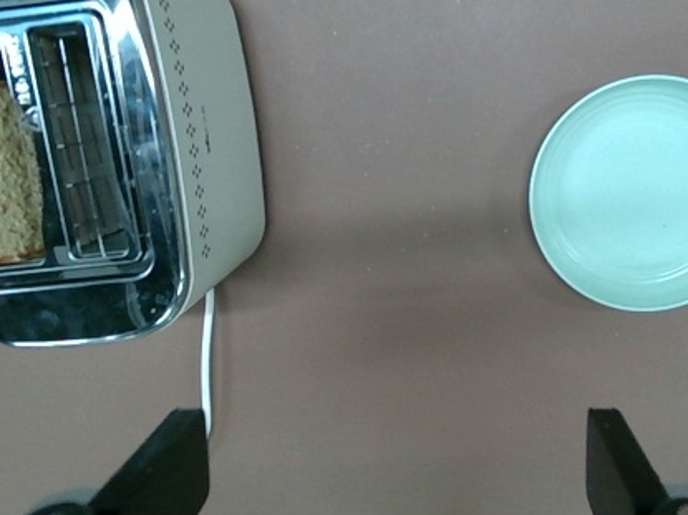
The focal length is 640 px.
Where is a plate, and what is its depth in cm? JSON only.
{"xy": [650, 181], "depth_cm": 54.6}
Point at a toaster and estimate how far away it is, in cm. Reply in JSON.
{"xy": [115, 48], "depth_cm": 36.4}
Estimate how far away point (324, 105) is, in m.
0.549
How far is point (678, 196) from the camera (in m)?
0.547
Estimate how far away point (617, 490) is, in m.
0.122
